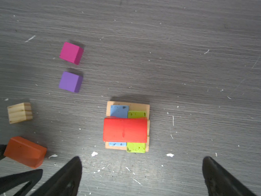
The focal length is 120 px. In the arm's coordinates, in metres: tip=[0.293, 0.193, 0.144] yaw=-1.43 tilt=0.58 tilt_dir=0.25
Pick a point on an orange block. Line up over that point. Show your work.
Orange block: pixel (25, 151)
Spot straight below the gripper: (146, 136)
Offset right in the image: about -0.209 m
Offset up in the image: about -0.034 m
Image right, in the arm's axes = (cos(yaw), sin(yaw)) = (cos(-1.43), sin(-1.43)) = (0.140, -0.990)
Image up, in the arm's axes = (-sin(yaw), cos(yaw)) = (0.990, 0.140)
Move = offset right * image right + offset up * image up = -0.209 * (0.140, -0.990) + (-0.034) * (0.990, 0.140) = (-0.063, 0.202) m
Goal = tip + move = (0.293, 0.193) + (-0.063, 0.202) = (0.230, 0.395) m
Distance to move = sqrt((-0.063)^2 + 0.202^2) = 0.212 m
Lined up already (within 0.02 m)? 0.212 >= 0.02, so no
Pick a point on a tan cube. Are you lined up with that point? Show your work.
Tan cube: pixel (19, 113)
Spot straight below the gripper: (146, 136)
Offset right in the image: about -0.223 m
Offset up in the image: about 0.028 m
Image right, in the arm's axes = (cos(yaw), sin(yaw)) = (cos(-1.43), sin(-1.43)) = (0.140, -0.990)
Image up, in the arm's axes = (-sin(yaw), cos(yaw)) = (0.990, 0.140)
Move = offset right * image right + offset up * image up = -0.223 * (0.140, -0.990) + 0.028 * (0.990, 0.140) = (-0.004, 0.225) m
Goal = tip + move = (0.293, 0.193) + (-0.004, 0.225) = (0.289, 0.418) m
Distance to move = sqrt((-0.004)^2 + 0.225^2) = 0.225 m
Lined up (within 0.02 m)? 0.225 >= 0.02, so no
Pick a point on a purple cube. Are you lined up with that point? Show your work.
Purple cube: pixel (70, 81)
Spot straight below the gripper: (146, 136)
Offset right in the image: about -0.134 m
Offset up in the image: about 0.079 m
Image right, in the arm's axes = (cos(yaw), sin(yaw)) = (cos(-1.43), sin(-1.43)) = (0.140, -0.990)
Image up, in the arm's axes = (-sin(yaw), cos(yaw)) = (0.990, 0.140)
Move = offset right * image right + offset up * image up = -0.134 * (0.140, -0.990) + 0.079 * (0.990, 0.140) = (0.059, 0.144) m
Goal = tip + move = (0.293, 0.193) + (0.059, 0.144) = (0.352, 0.337) m
Distance to move = sqrt(0.059^2 + 0.144^2) = 0.156 m
Lined up (within 0.02 m)? 0.156 >= 0.02, so no
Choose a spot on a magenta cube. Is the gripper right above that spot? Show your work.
Magenta cube: pixel (71, 53)
Spot straight below the gripper: (146, 136)
Offset right in the image: about -0.136 m
Offset up in the image: about 0.126 m
Image right, in the arm's axes = (cos(yaw), sin(yaw)) = (cos(-1.43), sin(-1.43)) = (0.140, -0.990)
Image up, in the arm's axes = (-sin(yaw), cos(yaw)) = (0.990, 0.140)
Move = offset right * image right + offset up * image up = -0.136 * (0.140, -0.990) + 0.126 * (0.990, 0.140) = (0.106, 0.152) m
Goal = tip + move = (0.293, 0.193) + (0.106, 0.152) = (0.399, 0.345) m
Distance to move = sqrt(0.106^2 + 0.152^2) = 0.185 m
Lined up (within 0.02 m)? 0.185 >= 0.02, so no
